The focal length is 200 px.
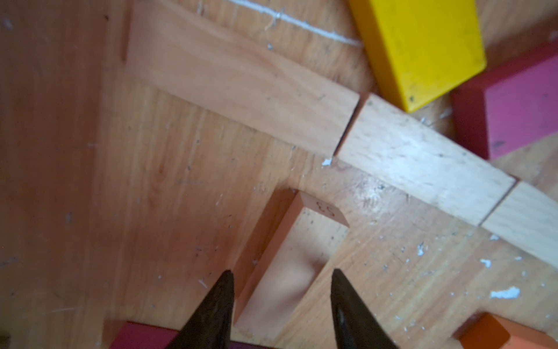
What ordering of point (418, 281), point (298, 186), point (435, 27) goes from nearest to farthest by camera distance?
point (435, 27), point (298, 186), point (418, 281)

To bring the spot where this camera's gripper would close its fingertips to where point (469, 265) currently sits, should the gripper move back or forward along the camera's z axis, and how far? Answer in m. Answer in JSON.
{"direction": "forward", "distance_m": 0.020}

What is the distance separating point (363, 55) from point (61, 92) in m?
0.12

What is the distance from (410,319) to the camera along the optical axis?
12.7 cm

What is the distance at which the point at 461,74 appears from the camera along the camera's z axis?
6.8cm

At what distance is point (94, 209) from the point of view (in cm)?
9.2

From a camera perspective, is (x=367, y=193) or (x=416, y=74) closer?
(x=416, y=74)

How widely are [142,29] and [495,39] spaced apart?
13.0 centimetres

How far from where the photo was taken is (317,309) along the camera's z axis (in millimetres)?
119

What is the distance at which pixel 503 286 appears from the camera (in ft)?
0.40

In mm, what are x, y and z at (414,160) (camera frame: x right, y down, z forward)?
(52, -3, 78)

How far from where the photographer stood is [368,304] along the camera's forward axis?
120 mm

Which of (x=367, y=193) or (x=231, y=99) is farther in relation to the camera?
(x=367, y=193)

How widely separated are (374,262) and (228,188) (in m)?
0.09

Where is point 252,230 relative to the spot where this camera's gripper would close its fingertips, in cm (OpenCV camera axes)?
(-1.5, -2.1, 0.5)

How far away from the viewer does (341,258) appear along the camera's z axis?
10.8 cm

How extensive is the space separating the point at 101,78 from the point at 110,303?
114 millimetres

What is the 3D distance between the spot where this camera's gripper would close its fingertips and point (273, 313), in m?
0.02

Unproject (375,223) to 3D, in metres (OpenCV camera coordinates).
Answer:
(0.049, 0.027, 0.102)

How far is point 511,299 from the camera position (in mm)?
126

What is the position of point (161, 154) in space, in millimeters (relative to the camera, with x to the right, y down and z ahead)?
(-53, -6, 86)

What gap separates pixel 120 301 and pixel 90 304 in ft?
0.06

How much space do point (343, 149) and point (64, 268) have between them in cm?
15.0

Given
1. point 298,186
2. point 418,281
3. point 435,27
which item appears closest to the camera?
point 435,27

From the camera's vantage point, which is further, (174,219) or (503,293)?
(503,293)

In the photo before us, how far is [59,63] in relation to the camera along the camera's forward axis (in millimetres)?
72

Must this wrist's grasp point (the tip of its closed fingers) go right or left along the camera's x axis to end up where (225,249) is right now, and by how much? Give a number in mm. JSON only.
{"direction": "left", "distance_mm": 30}
